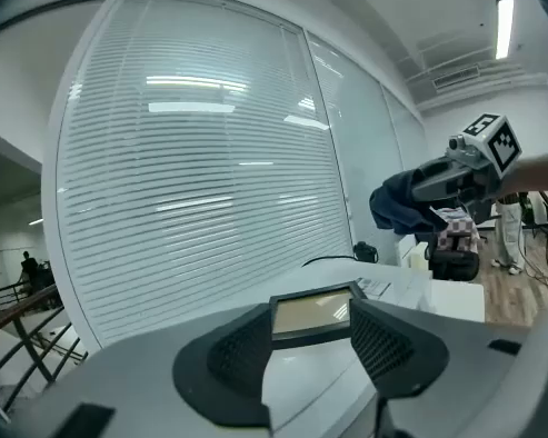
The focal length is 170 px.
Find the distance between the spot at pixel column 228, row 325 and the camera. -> It's 7 cm away.
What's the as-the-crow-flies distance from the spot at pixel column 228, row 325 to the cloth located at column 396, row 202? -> It comes to 25 cm.
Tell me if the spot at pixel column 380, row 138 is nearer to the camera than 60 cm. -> No
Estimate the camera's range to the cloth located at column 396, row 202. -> I'd say 20 cm.
